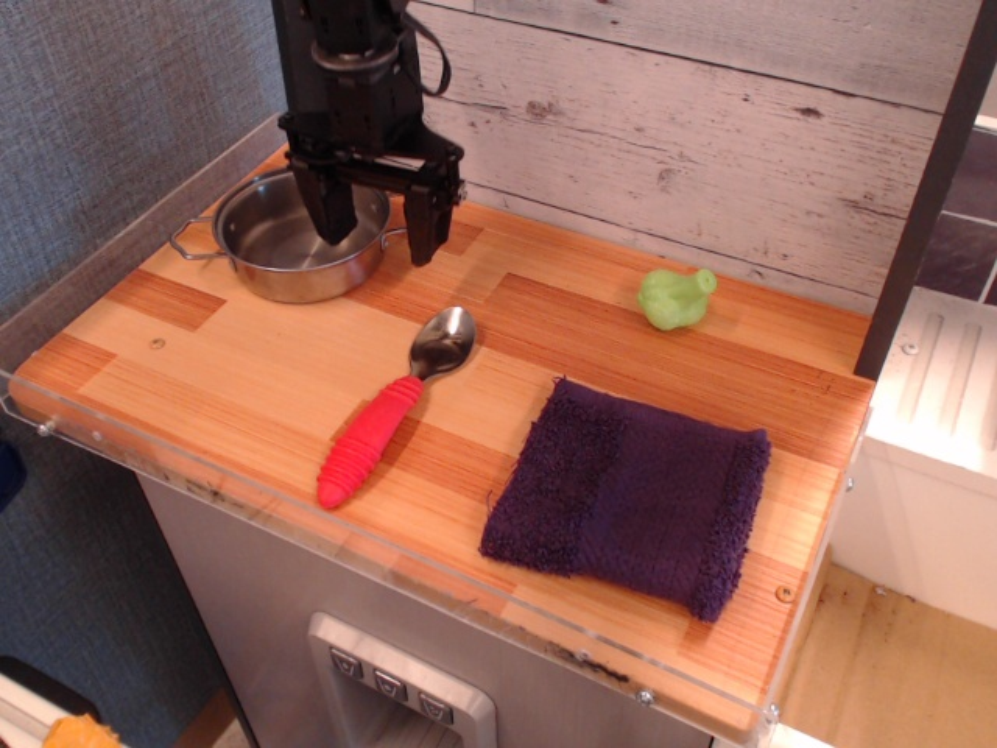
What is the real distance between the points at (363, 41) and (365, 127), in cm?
4.3
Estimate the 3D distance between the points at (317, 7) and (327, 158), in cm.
8.9
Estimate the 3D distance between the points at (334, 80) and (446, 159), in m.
0.063
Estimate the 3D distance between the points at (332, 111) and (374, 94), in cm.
2.7
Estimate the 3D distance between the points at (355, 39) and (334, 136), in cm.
5.5
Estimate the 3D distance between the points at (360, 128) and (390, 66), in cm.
3.6
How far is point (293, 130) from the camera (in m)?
0.478
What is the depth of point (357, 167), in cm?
48.2
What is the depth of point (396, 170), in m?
0.479
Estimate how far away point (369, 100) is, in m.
0.440
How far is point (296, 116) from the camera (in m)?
0.484
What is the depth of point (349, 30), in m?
0.420
